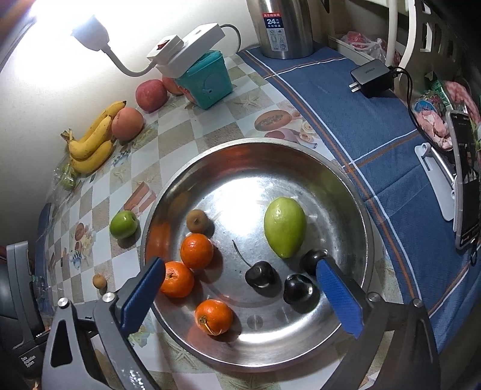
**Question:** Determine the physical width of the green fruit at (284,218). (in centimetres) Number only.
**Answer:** 3.6

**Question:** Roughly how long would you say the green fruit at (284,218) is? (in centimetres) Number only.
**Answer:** 5.2

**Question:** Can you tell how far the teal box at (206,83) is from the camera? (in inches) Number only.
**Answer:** 9.3

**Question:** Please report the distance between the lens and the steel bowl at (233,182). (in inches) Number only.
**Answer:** 8.5

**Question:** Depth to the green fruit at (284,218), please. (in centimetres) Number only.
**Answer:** 15.0

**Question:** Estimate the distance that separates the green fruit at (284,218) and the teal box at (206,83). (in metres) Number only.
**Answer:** 0.238

